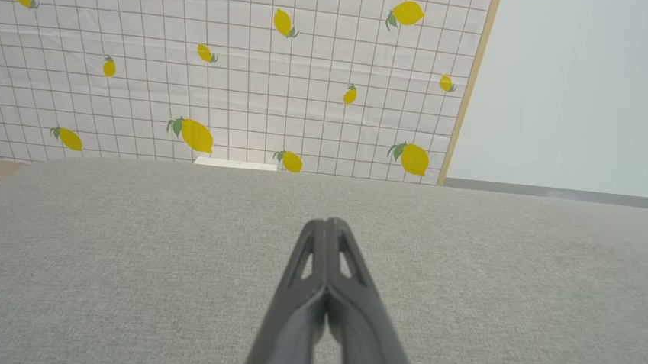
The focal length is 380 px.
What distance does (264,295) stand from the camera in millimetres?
281

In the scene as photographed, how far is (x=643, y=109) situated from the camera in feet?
3.813

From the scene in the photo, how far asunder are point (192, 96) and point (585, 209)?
2.731 feet

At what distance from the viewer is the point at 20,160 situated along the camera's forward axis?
0.963 m

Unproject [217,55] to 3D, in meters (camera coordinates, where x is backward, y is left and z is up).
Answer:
(-0.877, 0.249, 0.297)

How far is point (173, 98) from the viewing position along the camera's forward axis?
917 millimetres

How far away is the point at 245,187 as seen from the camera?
1.425 feet

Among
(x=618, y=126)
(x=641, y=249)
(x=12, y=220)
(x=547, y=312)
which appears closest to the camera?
(x=547, y=312)

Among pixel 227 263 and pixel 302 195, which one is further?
pixel 302 195

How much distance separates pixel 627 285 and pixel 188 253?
16.27 inches

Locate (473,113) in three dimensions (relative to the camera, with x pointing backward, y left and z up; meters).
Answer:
(-1.140, -0.447, 0.206)

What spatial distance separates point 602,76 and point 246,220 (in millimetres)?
1212

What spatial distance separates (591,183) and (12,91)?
1.741 m

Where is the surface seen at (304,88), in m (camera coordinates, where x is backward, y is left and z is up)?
(-0.922, 0.048, 0.228)

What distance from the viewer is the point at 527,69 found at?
1091mm

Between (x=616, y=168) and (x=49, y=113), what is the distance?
67.41 inches

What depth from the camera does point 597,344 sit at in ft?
0.926

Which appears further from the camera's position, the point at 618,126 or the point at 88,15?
the point at 618,126

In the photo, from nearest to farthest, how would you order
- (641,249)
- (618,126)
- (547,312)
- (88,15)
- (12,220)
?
1. (547,312)
2. (12,220)
3. (641,249)
4. (88,15)
5. (618,126)

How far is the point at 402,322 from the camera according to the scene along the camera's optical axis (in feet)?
0.905

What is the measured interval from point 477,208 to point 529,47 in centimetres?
81.7

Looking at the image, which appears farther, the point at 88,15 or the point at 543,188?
the point at 543,188

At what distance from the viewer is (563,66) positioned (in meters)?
1.091
